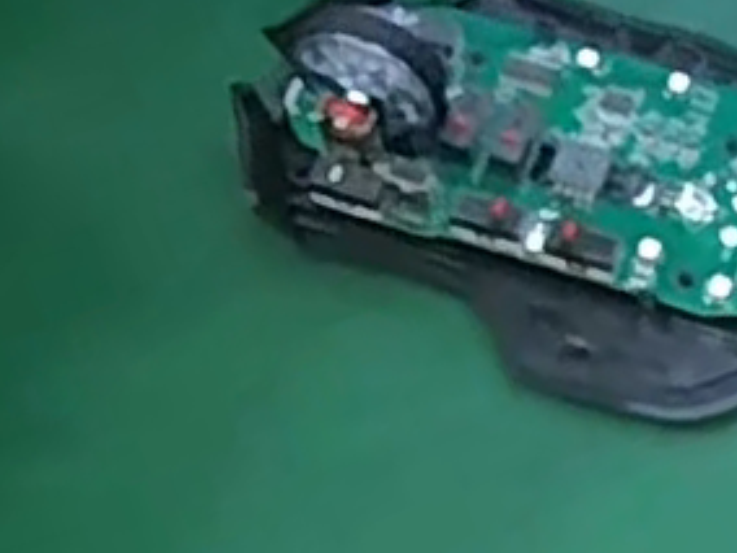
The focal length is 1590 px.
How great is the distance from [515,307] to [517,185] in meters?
0.022

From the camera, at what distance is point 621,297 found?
10.52 inches

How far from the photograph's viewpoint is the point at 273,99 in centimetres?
29.1

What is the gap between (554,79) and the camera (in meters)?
0.289

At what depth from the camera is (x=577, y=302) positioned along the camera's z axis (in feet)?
0.879

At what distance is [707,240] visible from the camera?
0.268 meters

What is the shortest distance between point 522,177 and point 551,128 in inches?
0.48

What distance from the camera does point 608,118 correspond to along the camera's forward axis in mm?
282

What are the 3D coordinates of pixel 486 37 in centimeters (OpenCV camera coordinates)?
(2.2, -4.4, 29.5)

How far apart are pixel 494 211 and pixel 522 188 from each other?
1.0 cm

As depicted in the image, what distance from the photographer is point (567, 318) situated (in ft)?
0.880

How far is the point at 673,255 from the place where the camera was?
0.877 ft

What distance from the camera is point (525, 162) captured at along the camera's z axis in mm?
277

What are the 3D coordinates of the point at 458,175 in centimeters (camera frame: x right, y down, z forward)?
(1.6, -1.8, 27.6)

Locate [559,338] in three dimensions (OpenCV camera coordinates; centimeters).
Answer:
(3.3, 1.1, 26.8)
